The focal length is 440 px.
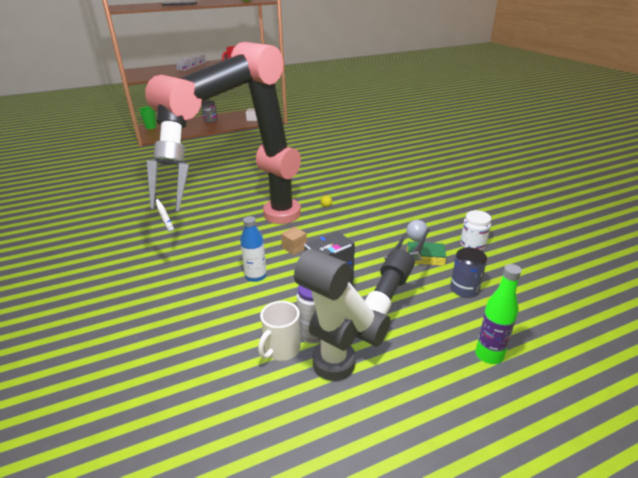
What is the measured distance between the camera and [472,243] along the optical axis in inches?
50.35

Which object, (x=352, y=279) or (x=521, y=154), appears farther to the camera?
(x=521, y=154)

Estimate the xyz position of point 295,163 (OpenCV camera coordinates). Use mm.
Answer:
(-73, -232, 1372)

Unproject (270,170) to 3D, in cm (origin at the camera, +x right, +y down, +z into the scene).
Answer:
(-14.7, -21.1, 135.8)

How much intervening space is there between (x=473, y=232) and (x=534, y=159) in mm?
798

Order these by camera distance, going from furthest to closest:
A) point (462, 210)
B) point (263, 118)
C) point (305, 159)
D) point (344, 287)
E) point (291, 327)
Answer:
point (305, 159)
point (462, 210)
point (263, 118)
point (291, 327)
point (344, 287)

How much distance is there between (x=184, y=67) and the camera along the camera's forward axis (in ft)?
6.786

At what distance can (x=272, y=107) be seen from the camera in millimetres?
1238

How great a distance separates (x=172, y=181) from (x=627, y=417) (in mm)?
1555

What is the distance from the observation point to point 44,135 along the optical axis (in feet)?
7.196

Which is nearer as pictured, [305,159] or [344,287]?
[344,287]

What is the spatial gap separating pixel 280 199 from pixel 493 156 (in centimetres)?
99.7

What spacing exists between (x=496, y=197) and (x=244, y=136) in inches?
46.52

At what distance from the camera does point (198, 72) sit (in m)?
1.120

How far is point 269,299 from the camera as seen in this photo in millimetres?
1129

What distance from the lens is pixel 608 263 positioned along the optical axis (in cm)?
123.4

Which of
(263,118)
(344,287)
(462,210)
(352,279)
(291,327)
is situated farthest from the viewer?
(462,210)

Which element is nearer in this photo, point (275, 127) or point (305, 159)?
point (275, 127)

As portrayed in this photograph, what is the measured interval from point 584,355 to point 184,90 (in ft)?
3.608

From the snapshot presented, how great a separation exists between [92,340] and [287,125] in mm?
1516

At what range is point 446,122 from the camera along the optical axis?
2.251 metres

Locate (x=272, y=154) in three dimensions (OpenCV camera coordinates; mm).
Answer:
(-139, -254, 1328)

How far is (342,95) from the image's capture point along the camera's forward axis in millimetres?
2686
